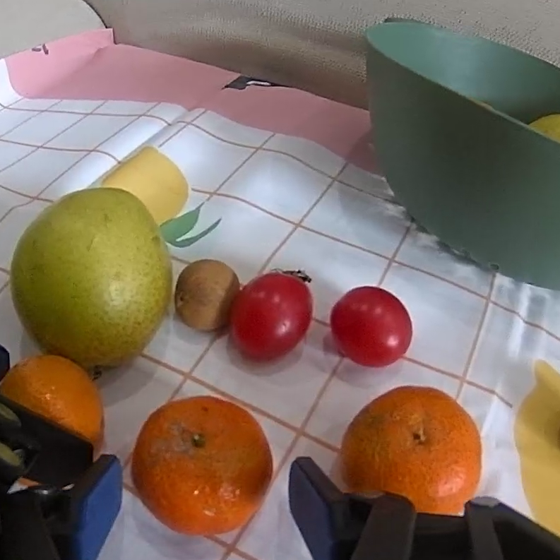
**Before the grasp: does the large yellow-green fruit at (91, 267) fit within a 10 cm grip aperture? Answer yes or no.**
yes

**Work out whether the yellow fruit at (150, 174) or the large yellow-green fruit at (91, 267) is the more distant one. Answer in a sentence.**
I'd go with the yellow fruit.

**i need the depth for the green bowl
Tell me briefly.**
Somewhere near 16.9 cm.

